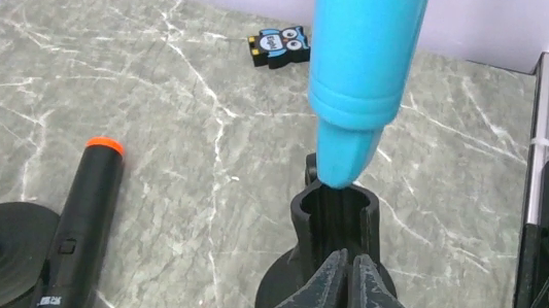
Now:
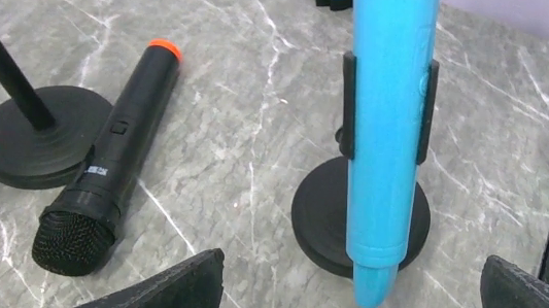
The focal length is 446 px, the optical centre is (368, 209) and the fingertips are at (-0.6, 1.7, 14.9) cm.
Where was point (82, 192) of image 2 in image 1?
out of view
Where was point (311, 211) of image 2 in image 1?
[277, 298]
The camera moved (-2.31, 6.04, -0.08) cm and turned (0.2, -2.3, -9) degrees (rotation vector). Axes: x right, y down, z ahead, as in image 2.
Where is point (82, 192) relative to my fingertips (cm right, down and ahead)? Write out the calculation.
In image 1: out of view, so can't triangulate
Estimated depth ~ 31.3 cm
Right of the camera ~ -20.3 cm
Down from the camera ~ -1.3 cm
From the fingertips = (right, down, depth) - fingertips = (-20.3, -1.3, 31.3) - (-0.6, 1.7, 14.9) = (-19.7, -3.0, 16.4) cm
Would the fingertips close on that exact spot? no
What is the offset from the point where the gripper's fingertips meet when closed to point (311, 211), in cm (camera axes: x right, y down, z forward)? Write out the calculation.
In image 1: (277, 298)
Lens distortion: small
Corrected for the turn = (277, 298) rotated by (-0.2, 2.3, 9) degrees = (283, 285)
Shift in y = 285 - 211 = 74 px
Pixels from centre = 285 - 209 = 76 px
Depth = (focal length * move down - pixels from centre * move ahead) / shift = (446 * 6.04 - 76 * (-0.08)) / 74 = (2693.84 - (-6.08)) / 74 = 2699.92 / 74 = 36.5 cm
Right of the camera = (x - centre x) * depth / focal length = (311 - 368) * 36.5 / 446 = -4.7 cm
Down from the camera = (y - centre y) * depth / focal length = (211 - 209) * 36.5 / 446 = 0.2 cm
From the fingertips = (right, down, depth) - fingertips = (-4.7, 0.2, 36.5) - (-0.6, 1.7, 14.9) = (-4.1, -1.5, 21.6) cm
Would the fingertips close on that exact spot? no
